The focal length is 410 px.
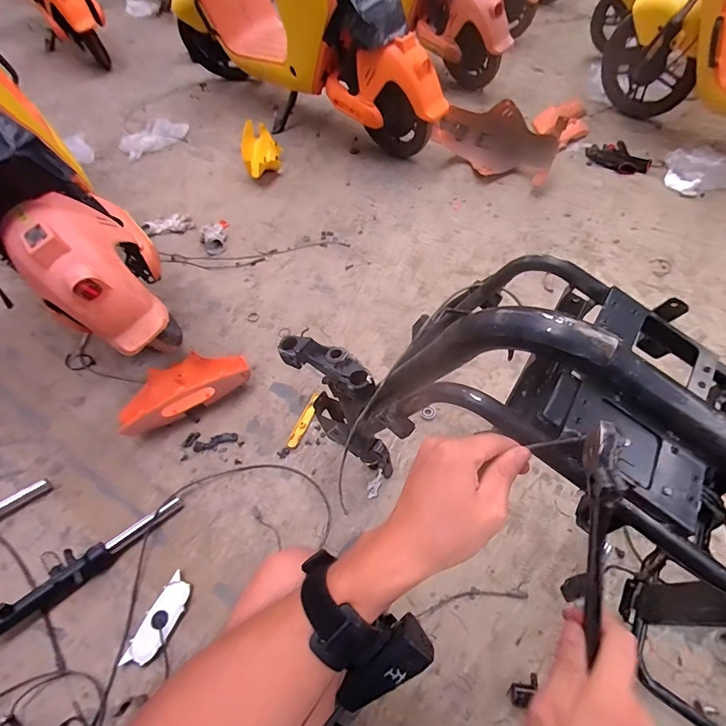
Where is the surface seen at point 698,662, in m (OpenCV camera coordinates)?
(0.556, 0.496, 0.655)

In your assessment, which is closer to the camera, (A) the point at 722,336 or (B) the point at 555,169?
(A) the point at 722,336

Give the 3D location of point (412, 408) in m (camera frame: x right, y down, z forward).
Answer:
(0.047, 0.044, 0.385)

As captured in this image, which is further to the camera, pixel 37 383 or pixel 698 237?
pixel 698 237

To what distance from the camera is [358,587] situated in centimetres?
26.6

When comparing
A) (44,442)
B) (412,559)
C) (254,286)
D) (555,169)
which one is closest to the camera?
(412,559)

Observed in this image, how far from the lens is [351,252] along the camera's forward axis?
1317 mm

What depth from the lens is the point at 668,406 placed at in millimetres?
334

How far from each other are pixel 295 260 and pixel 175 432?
2.135ft

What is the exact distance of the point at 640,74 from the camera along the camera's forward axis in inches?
62.27

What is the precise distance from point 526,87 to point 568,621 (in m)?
2.321

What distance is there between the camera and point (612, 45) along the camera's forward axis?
1696mm

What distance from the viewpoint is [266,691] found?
25.7 centimetres

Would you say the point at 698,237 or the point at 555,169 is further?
the point at 555,169

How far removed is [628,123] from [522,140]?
1.736 ft

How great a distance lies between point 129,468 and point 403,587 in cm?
85.1

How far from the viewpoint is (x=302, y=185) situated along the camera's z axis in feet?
5.209

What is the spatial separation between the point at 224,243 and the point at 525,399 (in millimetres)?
1244

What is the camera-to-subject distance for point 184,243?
1419 millimetres

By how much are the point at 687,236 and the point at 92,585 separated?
70.17 inches

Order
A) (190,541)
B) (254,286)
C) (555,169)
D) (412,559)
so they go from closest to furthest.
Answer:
(412,559) → (190,541) → (254,286) → (555,169)

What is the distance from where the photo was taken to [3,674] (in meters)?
0.685

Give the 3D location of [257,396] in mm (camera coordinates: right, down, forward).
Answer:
(-255, 83, 1001)
